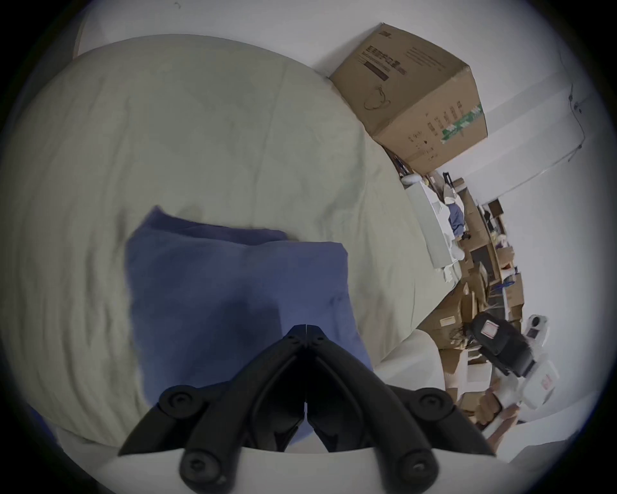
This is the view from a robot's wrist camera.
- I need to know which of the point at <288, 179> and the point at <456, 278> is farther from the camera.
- The point at <456, 278>.
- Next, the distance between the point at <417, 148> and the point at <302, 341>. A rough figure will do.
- Approx. 89 centimetres.
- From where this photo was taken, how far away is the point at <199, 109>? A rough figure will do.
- Approx. 20 centimetres.
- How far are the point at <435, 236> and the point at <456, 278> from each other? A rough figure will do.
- Approx. 33 centimetres.
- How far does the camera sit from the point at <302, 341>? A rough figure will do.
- Approx. 8 centimetres.
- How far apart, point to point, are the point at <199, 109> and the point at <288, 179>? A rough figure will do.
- Approx. 20 centimetres.
